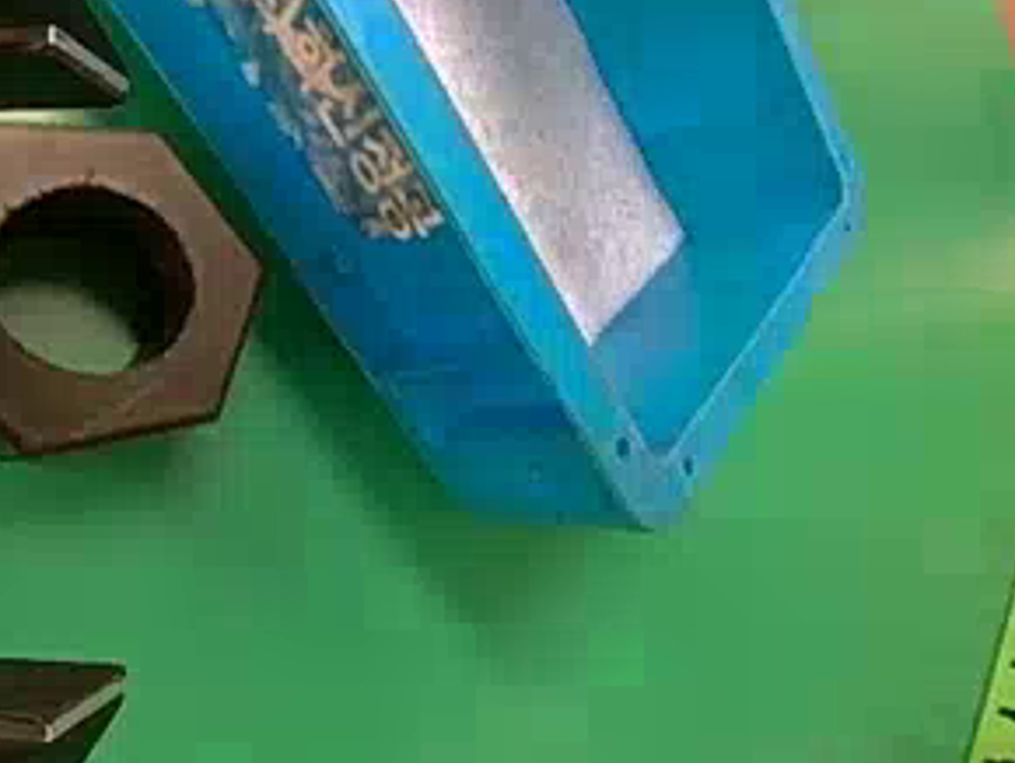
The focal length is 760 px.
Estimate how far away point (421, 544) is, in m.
0.316
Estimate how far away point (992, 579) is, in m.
0.696
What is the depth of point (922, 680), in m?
0.588
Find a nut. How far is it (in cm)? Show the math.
Location: (96, 183)
Opposite edges: (54, 452), (71, 130)
Span in pixels = sqrt((71 - 54)**2 + (452 - 130)**2) = 322 px
Actual span ~ 8.4 cm
Depth = focal length * actual span / span in pixels = 760 * 8.4 / 322 = 19.8 cm
